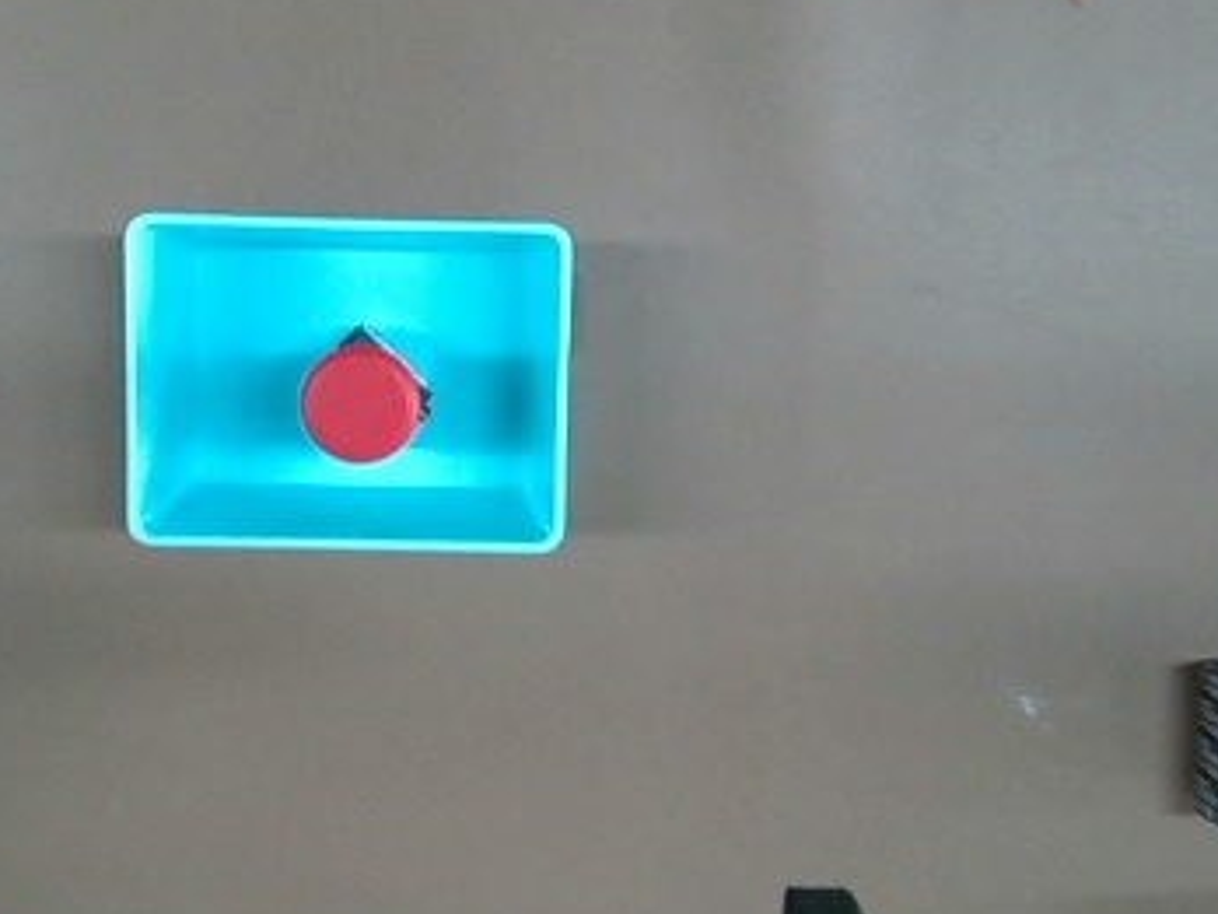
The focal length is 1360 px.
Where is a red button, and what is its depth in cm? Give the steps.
Position in the image: (362, 390)
Edges: (320, 362), (404, 446)
Size in pixels = √((404 − 320)² + (446 − 362)²) = 119 px
Actual size ≈ 3.8 cm
Distance = focal length × actual size ÷ size in pixels = 1360 × 3.8 ÷ 119 = 43.4 cm
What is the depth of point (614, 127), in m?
0.50
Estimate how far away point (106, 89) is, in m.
0.50
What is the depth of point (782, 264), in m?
0.51
